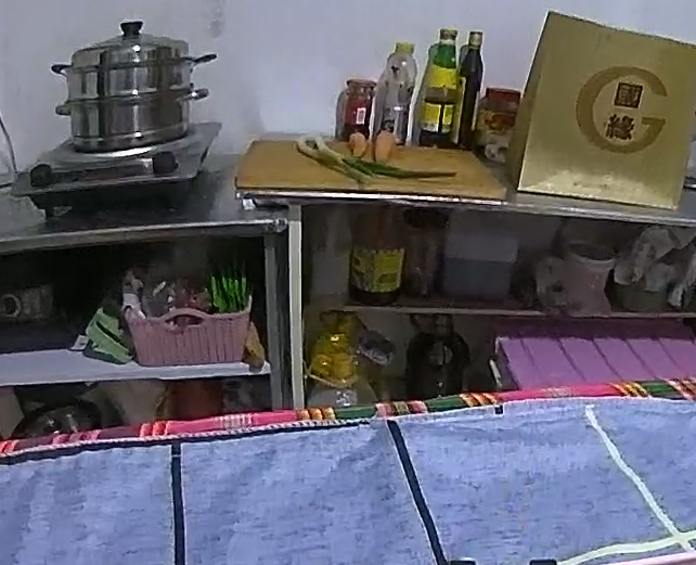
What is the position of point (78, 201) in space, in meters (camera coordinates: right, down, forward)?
(-0.456, -0.149, 1.054)

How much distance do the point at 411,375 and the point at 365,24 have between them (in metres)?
0.826

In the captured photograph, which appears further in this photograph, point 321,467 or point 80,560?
point 321,467

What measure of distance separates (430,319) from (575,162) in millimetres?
575

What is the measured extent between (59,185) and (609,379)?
3.684ft

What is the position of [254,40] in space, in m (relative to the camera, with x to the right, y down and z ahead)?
(-0.224, -0.529, 1.389)

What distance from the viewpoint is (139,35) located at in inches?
43.85

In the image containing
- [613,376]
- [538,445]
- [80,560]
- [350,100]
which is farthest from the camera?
[350,100]

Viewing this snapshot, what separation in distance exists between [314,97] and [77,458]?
3.714 feet

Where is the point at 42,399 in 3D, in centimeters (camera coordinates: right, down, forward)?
(-67.2, 21.6, 132.5)

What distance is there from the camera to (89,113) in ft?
3.621

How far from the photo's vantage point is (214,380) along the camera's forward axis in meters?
1.242

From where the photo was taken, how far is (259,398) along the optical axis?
122.5cm

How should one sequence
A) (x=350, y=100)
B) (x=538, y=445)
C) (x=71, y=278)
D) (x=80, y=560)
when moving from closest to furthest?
1. (x=80, y=560)
2. (x=538, y=445)
3. (x=71, y=278)
4. (x=350, y=100)

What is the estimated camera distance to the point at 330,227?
1.403m

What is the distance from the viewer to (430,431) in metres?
0.477

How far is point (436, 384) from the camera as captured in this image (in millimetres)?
1558

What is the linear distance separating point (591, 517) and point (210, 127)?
3.613 feet

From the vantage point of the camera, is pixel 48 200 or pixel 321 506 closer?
pixel 321 506

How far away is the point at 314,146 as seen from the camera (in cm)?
121.8

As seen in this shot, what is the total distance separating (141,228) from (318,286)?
1.708 feet

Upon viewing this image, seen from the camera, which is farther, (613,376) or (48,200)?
(613,376)

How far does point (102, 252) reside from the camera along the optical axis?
1211 millimetres
